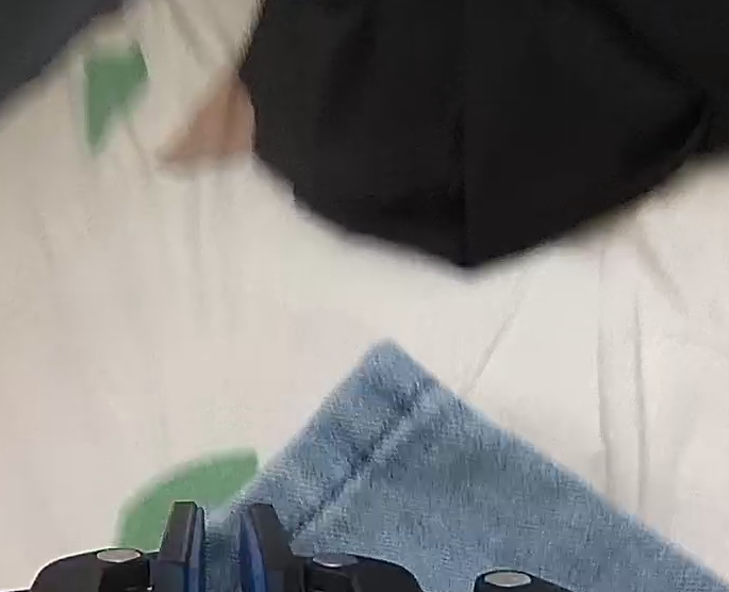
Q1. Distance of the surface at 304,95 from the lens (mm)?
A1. 274 mm.

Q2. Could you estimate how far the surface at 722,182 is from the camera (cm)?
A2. 22.6 cm.

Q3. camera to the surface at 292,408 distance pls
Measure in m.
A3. 0.232 m.

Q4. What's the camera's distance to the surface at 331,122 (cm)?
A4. 26.5 cm.

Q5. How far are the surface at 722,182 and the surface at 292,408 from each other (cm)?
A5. 14.9 cm.

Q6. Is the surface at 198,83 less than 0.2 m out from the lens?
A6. Nope.

